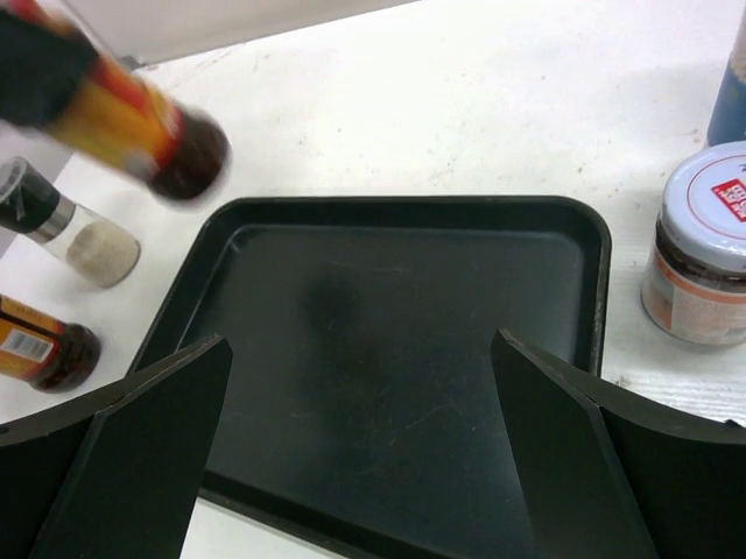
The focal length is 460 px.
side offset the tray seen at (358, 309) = Left: 0.7 cm.
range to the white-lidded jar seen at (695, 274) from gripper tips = 15.6 cm.
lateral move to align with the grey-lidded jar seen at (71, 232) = Left: 27.6 cm.
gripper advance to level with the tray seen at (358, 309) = 12.6 cm.
